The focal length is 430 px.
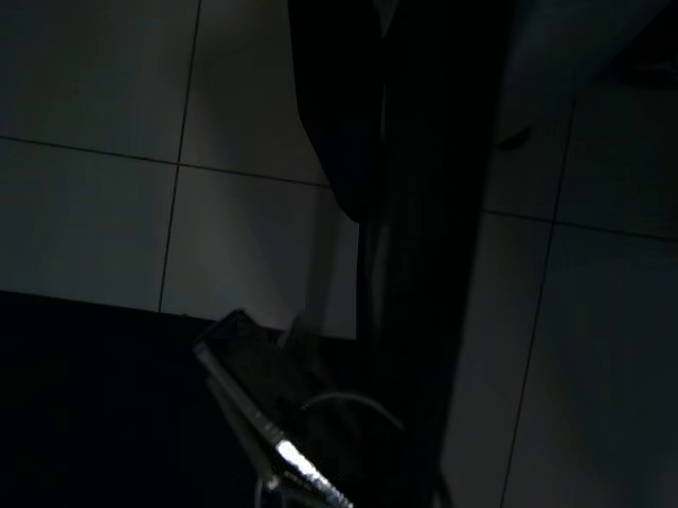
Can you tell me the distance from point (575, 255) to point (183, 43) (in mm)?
702

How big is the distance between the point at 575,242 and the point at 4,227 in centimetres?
86.8

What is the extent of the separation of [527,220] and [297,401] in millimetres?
591

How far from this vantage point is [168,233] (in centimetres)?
64.4

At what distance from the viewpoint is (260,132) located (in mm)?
661

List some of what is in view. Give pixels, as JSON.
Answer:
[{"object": "table leg", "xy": [413, 212]}]

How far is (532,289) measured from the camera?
2.157 ft

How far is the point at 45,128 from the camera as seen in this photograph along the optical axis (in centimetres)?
67.0

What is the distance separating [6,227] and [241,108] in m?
0.395

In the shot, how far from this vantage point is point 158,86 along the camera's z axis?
2.222 feet

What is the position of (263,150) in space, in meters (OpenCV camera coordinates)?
(-0.116, -0.151, 0.657)

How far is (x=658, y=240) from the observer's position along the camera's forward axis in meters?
0.658

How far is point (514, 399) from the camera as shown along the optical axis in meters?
0.654

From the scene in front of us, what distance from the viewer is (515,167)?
2.175 feet

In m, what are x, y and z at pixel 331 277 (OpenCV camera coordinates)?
(-0.012, 0.042, 0.629)
